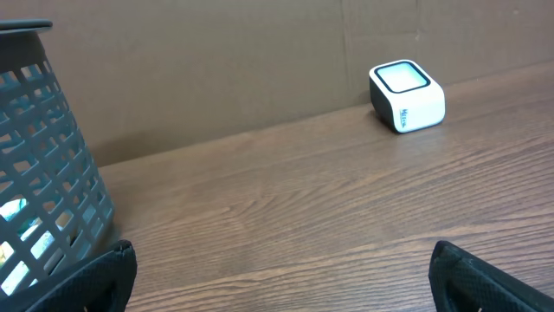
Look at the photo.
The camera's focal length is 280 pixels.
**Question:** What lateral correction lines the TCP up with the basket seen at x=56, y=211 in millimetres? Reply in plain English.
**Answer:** For the basket: 227 mm to the left.

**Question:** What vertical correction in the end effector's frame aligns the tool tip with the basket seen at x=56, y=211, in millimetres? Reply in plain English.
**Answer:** Move 103 mm down.

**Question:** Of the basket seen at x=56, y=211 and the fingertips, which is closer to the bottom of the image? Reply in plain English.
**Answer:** The fingertips are closer to the bottom edge than the basket seen at x=56, y=211.

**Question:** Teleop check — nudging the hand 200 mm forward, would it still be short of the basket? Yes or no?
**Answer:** no

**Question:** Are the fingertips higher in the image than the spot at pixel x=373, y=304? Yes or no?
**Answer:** Yes.

